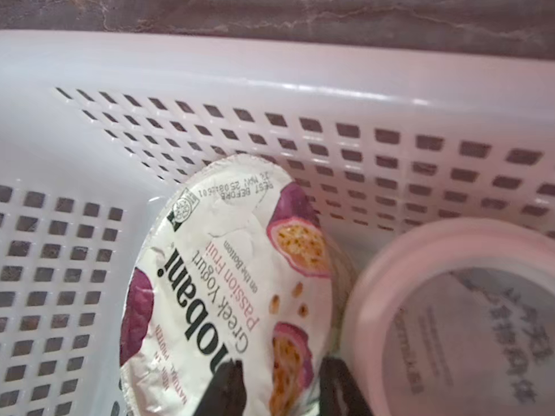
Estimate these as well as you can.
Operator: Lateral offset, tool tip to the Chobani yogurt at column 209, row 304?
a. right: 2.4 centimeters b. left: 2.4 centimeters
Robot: b. left: 2.4 centimeters
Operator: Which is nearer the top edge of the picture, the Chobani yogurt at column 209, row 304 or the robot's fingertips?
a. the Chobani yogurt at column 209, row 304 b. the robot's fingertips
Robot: a. the Chobani yogurt at column 209, row 304
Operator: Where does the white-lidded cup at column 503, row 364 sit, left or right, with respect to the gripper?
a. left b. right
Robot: b. right
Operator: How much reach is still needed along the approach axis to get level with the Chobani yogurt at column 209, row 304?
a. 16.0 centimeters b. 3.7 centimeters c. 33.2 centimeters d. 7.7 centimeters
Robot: b. 3.7 centimeters
